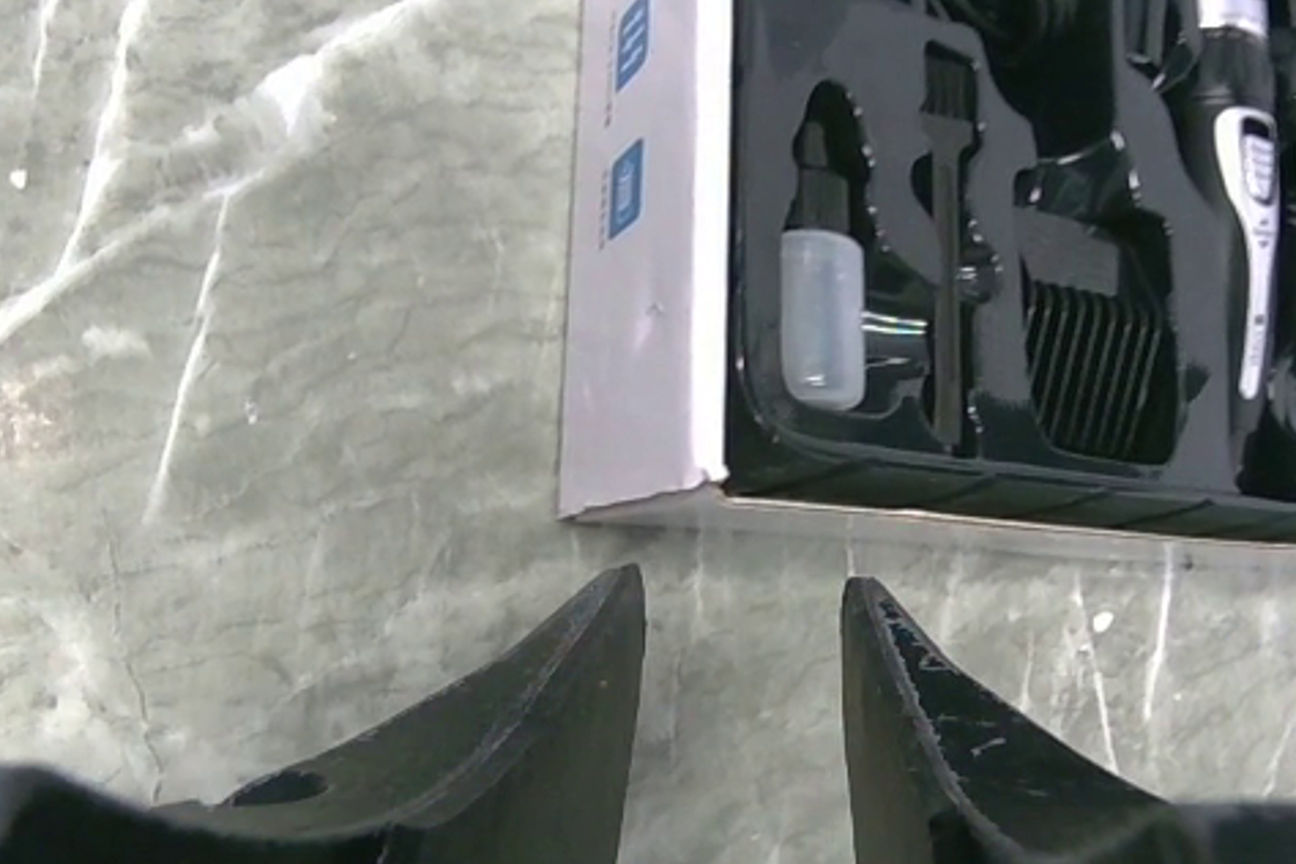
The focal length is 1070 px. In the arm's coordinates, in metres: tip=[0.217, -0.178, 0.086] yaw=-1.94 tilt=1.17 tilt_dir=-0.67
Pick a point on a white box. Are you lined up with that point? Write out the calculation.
White box: pixel (643, 367)
Where the gripper would land if lowered straight down: (537, 619)
Gap right in the image ≈ -0.001 m
Gap up in the image ≈ 0.040 m
Image right, in the arm's axes = (cos(yaw), sin(yaw)) = (cos(-1.94), sin(-1.94)) = (-0.361, -0.933)
Image up, in the arm's axes = (-sin(yaw), cos(yaw)) = (0.933, -0.361)
Move = gap right × image right + gap up × image up = -0.001 × (-0.361, -0.933) + 0.040 × (0.933, -0.361) = (0.038, -0.014) m
Target = tip + move = (0.217, -0.178) + (0.038, -0.014) = (0.255, -0.192) m
Distance to move = √(0.038² + (-0.014)²) = 0.040 m
Lined up (within 0.02 m)? 0.040 ≥ 0.02, so no
